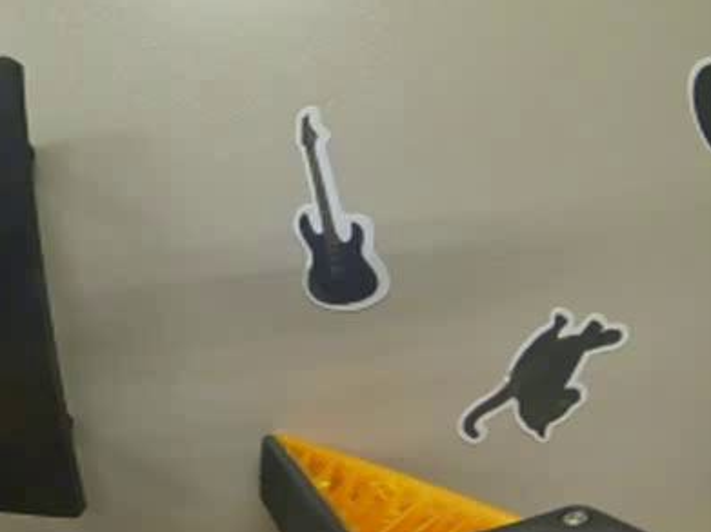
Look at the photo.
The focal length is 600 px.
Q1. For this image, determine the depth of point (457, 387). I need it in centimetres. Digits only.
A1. 17.2

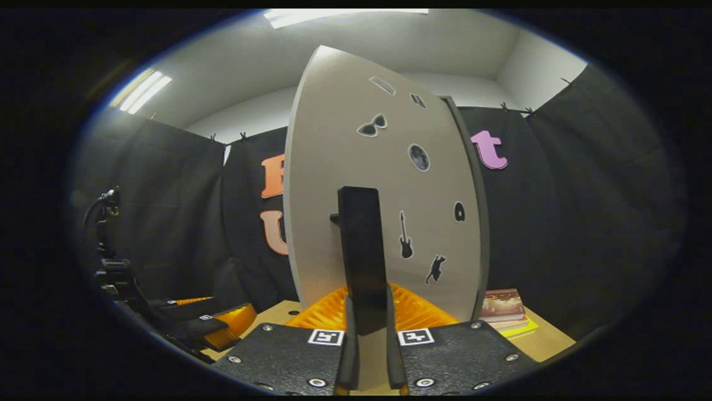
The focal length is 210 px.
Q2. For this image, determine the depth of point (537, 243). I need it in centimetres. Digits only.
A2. 66.4

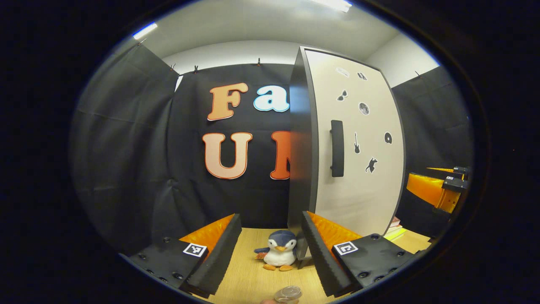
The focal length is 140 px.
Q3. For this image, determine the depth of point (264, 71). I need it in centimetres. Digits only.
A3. 85.1

